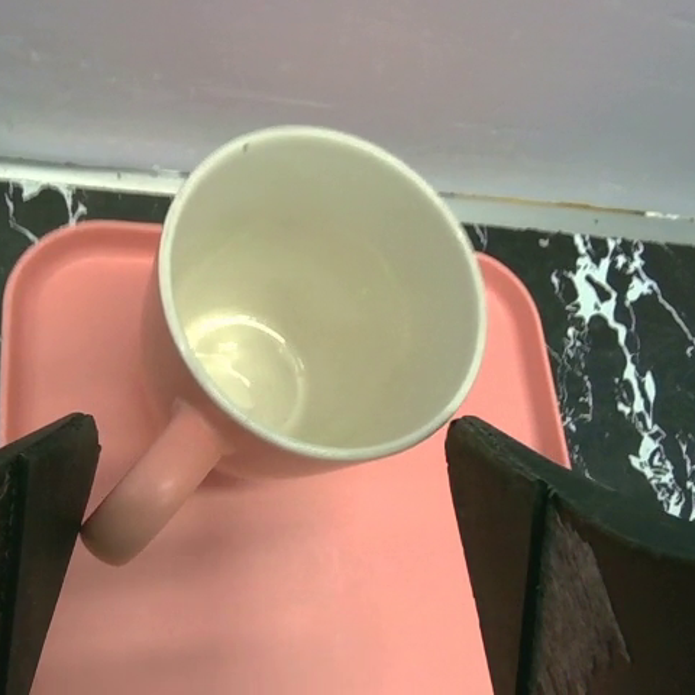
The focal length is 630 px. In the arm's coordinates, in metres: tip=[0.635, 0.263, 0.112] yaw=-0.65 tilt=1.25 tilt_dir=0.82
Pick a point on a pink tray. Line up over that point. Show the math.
Pink tray: at (293, 592)
Spot straight below the gripper: (208, 482)
Gap right in the image ≈ 0.033 m
Gap up in the image ≈ -0.037 m
Image right, in the arm's axes = (cos(yaw), sin(yaw)) = (cos(-0.65), sin(-0.65)) = (0.796, -0.605)
Image up, in the arm's axes = (-sin(yaw), cos(yaw)) = (0.605, 0.796)
Move = gap right × image right + gap up × image up = 0.033 × (0.796, -0.605) + (-0.037) × (0.605, 0.796) = (0.004, -0.049) m
Goal = tip + move = (0.635, 0.263) + (0.004, -0.049) = (0.639, 0.214) m
Length of the move = √(0.004² + (-0.049)²) = 0.049 m
Lined up to begin with (within 0.02 m)? 0.049 ≥ 0.02, so no
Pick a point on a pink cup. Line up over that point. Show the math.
Pink cup: at (314, 278)
Spot straight below the gripper: (208, 482)
Gap right in the image ≈ 0.022 m
Gap up in the image ≈ 0.056 m
Image right, in the arm's axes = (cos(yaw), sin(yaw)) = (cos(-0.65), sin(-0.65)) = (0.796, -0.605)
Image up, in the arm's axes = (-sin(yaw), cos(yaw)) = (0.605, 0.796)
Move = gap right × image right + gap up × image up = 0.022 × (0.796, -0.605) + 0.056 × (0.605, 0.796) = (0.051, 0.031) m
Goal = tip + move = (0.635, 0.263) + (0.051, 0.031) = (0.686, 0.294) m
Length of the move = √(0.051² + 0.031²) = 0.060 m
Lined up to begin with (within 0.02 m)? 0.060 ≥ 0.02, so no
